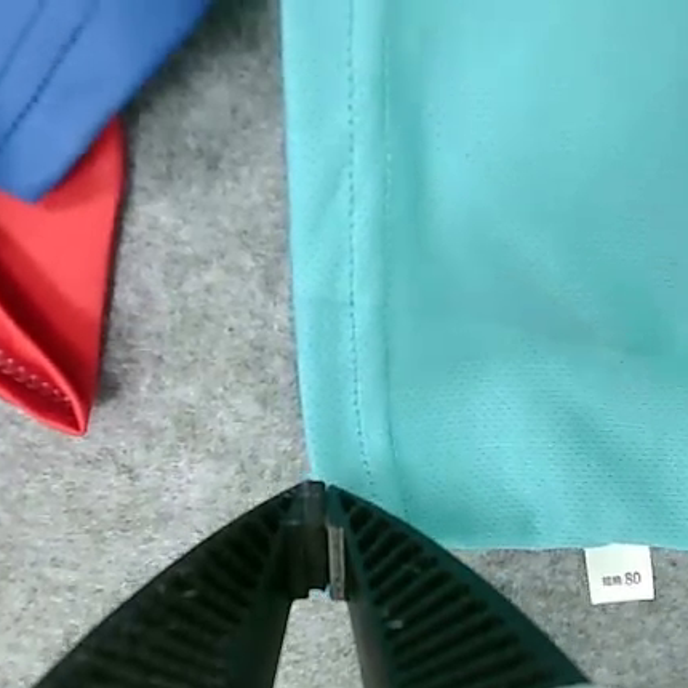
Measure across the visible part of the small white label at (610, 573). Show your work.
Physical size ~ 1.6 cm
Endpoints: (587, 576), (651, 570)
Size in pixels = sqrt((651 - 587)**2 + (576 - 570)**2) = 64 px
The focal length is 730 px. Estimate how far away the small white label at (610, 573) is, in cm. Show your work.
Depth = focal length * physical size / size in pixels = 730 * 1.6 / 64 = 18.2 cm
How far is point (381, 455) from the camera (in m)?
0.149
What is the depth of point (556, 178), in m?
0.144
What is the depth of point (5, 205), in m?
0.144
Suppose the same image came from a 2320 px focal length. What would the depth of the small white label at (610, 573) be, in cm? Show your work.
Depth = focal length * physical size / size in pixels = 2320 * 1.6 / 64 = 58.0 cm
